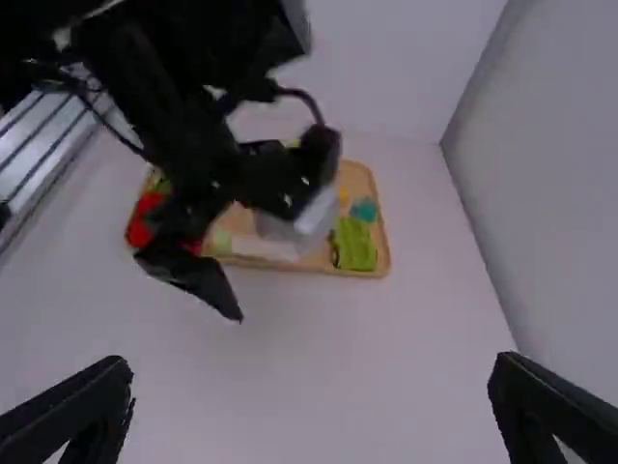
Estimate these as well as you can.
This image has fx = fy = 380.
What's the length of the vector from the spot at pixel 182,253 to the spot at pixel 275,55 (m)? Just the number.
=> 0.136
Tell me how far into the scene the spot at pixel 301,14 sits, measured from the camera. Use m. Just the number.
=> 0.213
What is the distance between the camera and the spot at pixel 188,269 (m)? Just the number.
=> 0.240
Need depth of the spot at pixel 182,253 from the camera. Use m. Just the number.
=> 0.250
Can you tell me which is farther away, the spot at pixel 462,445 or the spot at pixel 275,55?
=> spot at pixel 462,445
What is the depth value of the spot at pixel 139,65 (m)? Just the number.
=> 0.203
